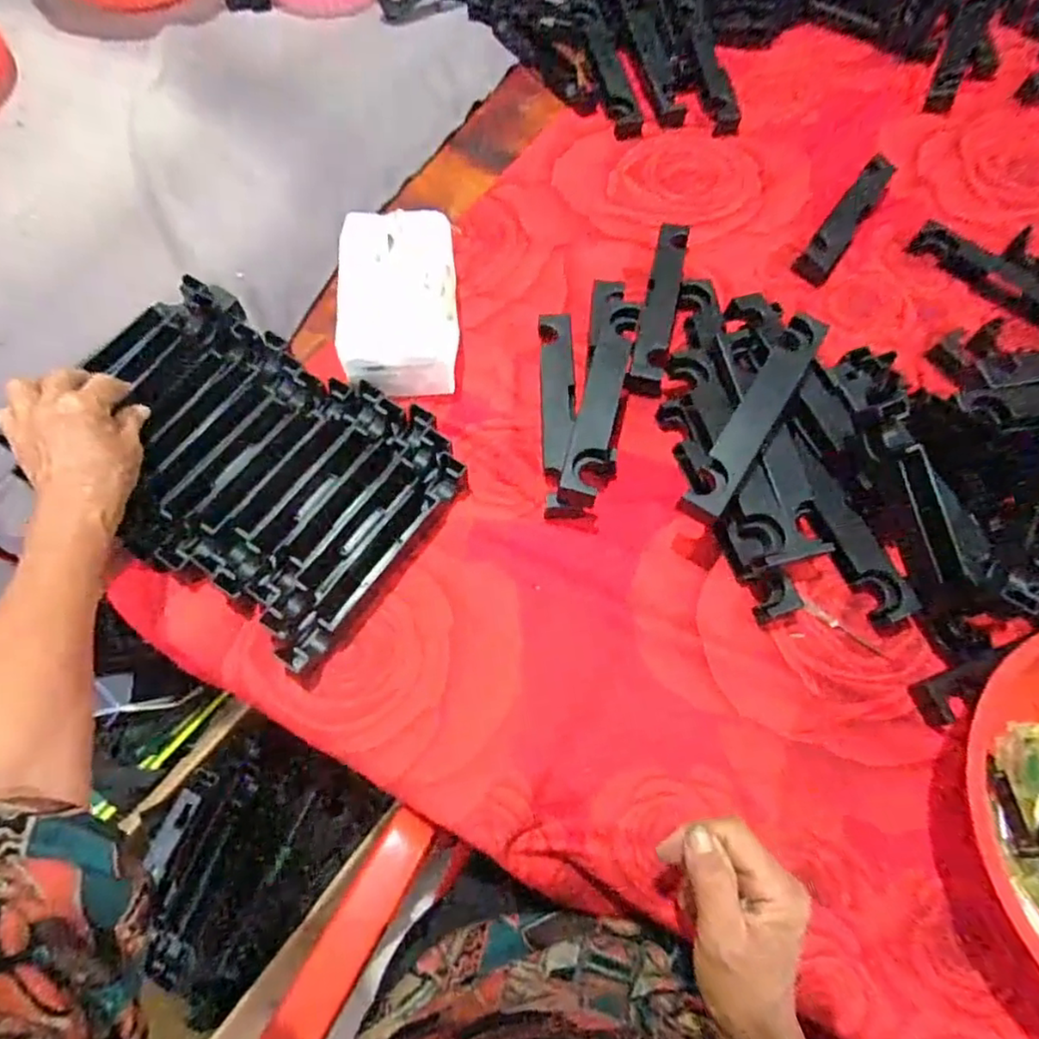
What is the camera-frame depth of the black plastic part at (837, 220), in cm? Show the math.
Edges: (889, 161), (803, 279)
Actual span across the line of sight ≈ 14.8 cm
Span in pixels = √((889 − 803)² + (279 − 161)²) = 146 px
Focal length ≈ 620 px
Depth = focal length × actual span ÷ span in pixels = 620 × 14.8 ÷ 146 = 62.8 cm
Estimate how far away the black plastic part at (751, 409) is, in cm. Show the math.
Edges: (814, 323), (698, 515)
Actual span across the line of sight ≈ 16.8 cm
Span in pixels = √((814 − 698)² + (515 − 323)²) = 224 px
Depth = focal length × actual span ÷ span in pixels = 620 × 16.8 ÷ 224 = 46.5 cm
